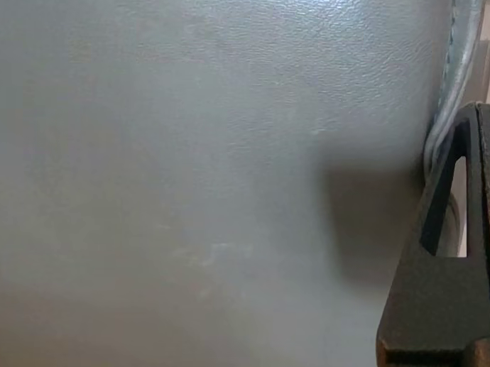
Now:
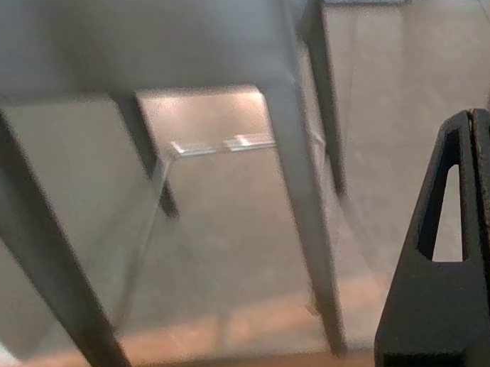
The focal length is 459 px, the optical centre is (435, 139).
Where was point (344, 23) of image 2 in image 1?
hidden
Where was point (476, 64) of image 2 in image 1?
out of view
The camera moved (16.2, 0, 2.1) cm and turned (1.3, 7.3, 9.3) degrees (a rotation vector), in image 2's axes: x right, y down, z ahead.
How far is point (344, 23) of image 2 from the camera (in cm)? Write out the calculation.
Same point in image 1: hidden, so can't triangulate
Depth ~ 205.5 cm
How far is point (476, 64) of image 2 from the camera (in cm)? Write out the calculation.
Same point in image 1: out of view, so can't triangulate
Depth ~ 176.9 cm
